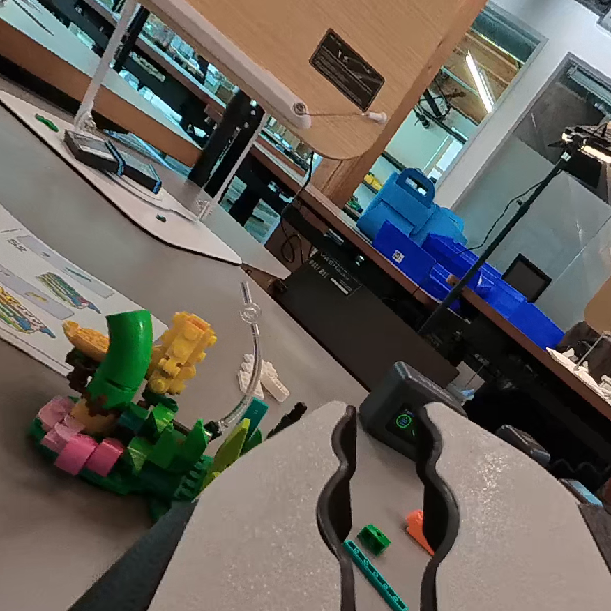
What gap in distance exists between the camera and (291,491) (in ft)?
0.307

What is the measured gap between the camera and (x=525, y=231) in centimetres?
393.4

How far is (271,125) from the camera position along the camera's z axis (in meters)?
3.798

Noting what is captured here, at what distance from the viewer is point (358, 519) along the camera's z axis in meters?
0.310

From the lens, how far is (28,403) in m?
0.236

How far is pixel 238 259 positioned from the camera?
687mm
